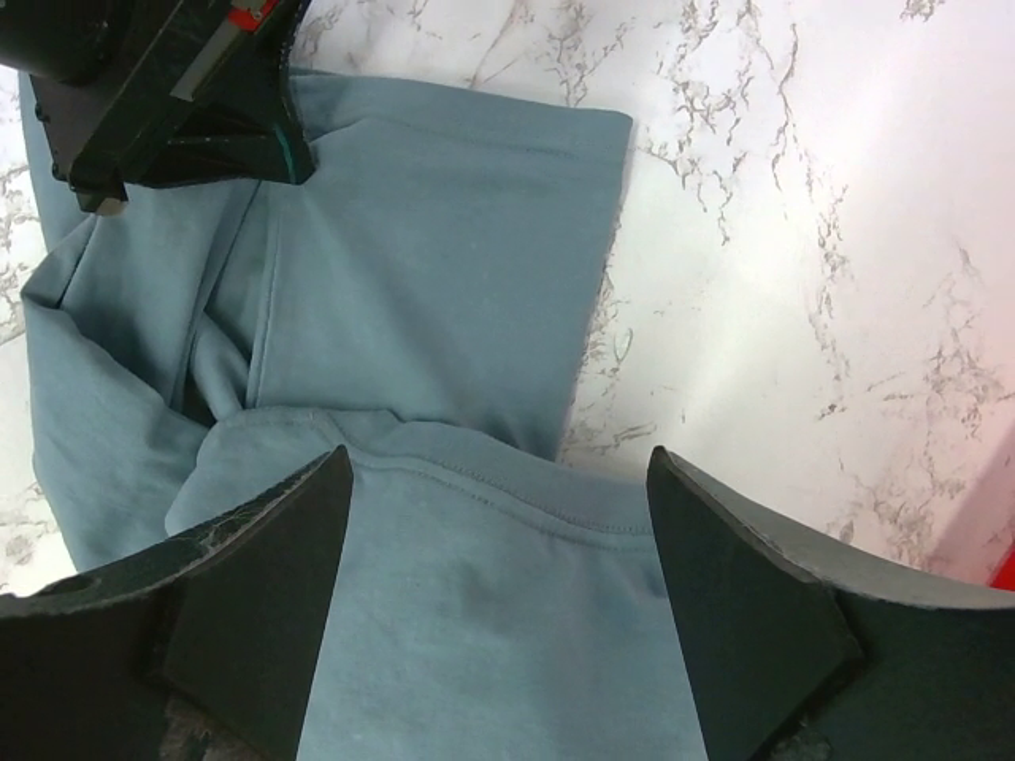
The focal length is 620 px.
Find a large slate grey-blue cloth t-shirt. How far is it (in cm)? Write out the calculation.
Location: (389, 309)
Edges: (37, 471), (566, 408)
Size in the image = √((566 - 37)² + (471 - 408)²) = 533 px
True size ≈ 20.9 cm
Distance = focal length · true size / size in the image = 620 · 20.9 / 533 = 24.3 cm
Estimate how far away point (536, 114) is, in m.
0.27
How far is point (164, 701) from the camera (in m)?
0.07
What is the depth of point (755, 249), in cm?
26.4
